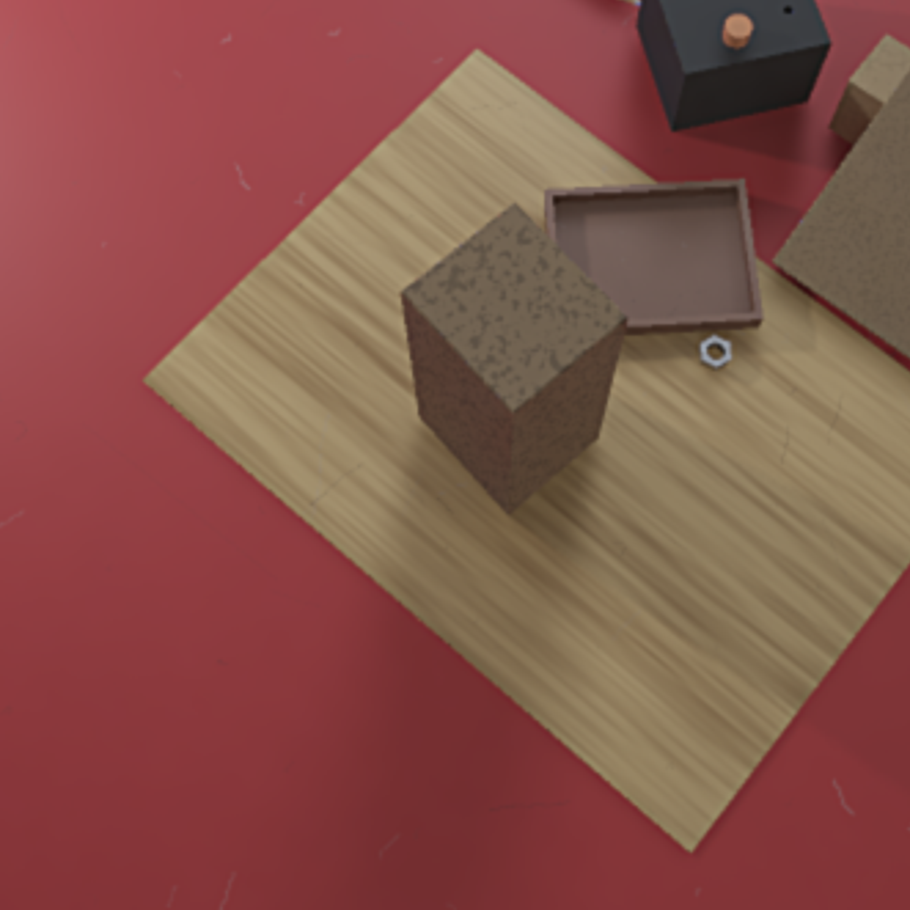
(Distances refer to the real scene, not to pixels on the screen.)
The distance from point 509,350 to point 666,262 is 18 centimeters.
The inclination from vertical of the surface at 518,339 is 90 degrees.
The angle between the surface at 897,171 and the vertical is 61 degrees.
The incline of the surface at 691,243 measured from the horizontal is 0 degrees.
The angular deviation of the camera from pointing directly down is 17 degrees.
